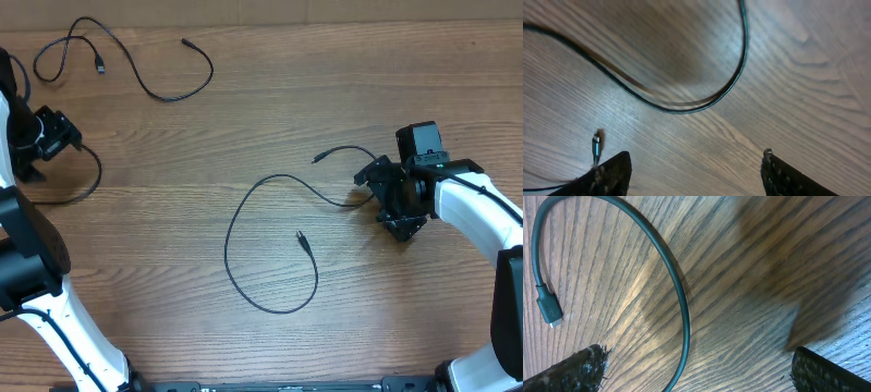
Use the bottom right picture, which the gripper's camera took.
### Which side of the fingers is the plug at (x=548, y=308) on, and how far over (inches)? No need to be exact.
Left by 5 in

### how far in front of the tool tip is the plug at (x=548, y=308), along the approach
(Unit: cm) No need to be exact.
6 cm

